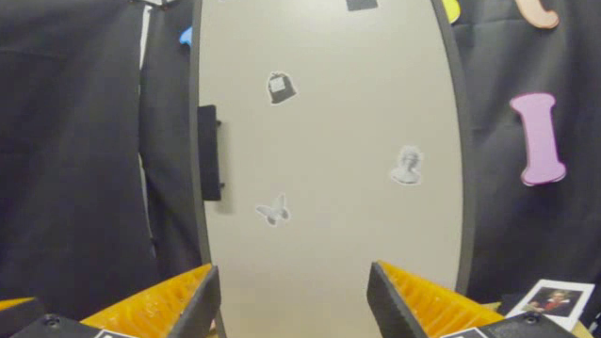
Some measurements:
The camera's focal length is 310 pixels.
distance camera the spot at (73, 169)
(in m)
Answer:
Estimated at 0.818 metres.
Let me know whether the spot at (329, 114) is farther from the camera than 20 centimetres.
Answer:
Yes.
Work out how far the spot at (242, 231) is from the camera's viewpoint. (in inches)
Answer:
Estimated at 15.3 inches.
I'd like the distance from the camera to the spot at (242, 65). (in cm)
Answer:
Looks like 37.5 centimetres.
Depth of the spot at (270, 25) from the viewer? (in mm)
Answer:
It's about 360 millimetres away.
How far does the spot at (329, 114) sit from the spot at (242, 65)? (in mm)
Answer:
~140 millimetres
